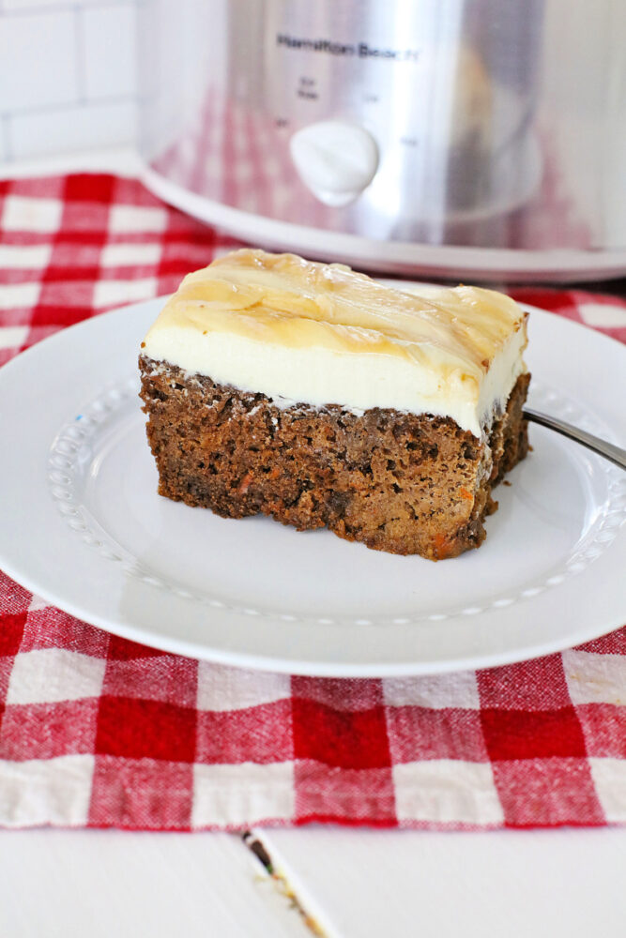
<question>Going by depth from the camera, is the carrot cake the nearer one relative to the surface at column 205, row 72?</question>
<answer>yep</answer>
<question>Who's closer to the camera, the surface at column 79, row 600 or the surface at column 506, row 33? Answer in a sentence.</question>
<answer>Comparing the surface at column 79, row 600 and the surface at column 506, row 33, the smaller distance from the camera belongs to the surface at column 79, row 600.</answer>
<question>What's the range from the camera to the cream cheese frosting? Answer in a sentence.</question>
<answer>The distance from the camera to the cream cheese frosting comes out to 40 cm.</answer>
<question>Camera-to-surface at column 590, row 310 range? Answer in a sentence.</question>
<answer>Relative to the camera, the surface at column 590, row 310 sits at a depth of 54 cm.</answer>
